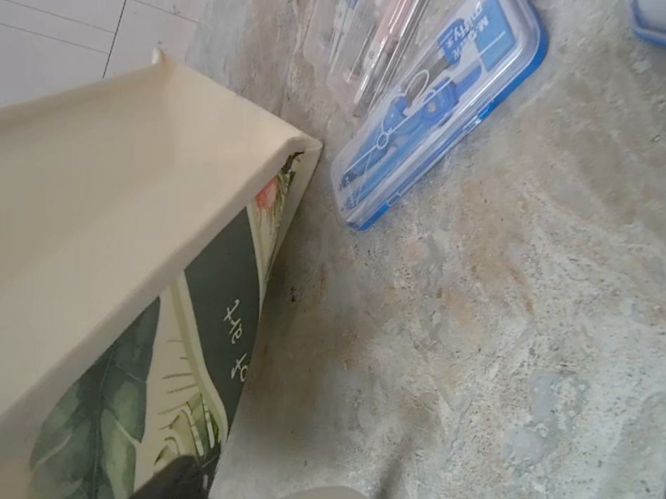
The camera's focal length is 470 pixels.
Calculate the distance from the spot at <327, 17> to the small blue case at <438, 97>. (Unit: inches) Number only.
6.1
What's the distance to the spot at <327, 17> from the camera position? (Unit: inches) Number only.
13.3
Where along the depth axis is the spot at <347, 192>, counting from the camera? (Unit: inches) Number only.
11.3
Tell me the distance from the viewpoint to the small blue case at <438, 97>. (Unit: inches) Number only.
8.7
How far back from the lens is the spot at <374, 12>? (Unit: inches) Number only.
11.3
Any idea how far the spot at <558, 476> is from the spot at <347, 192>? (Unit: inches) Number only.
7.0
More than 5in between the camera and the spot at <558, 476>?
yes
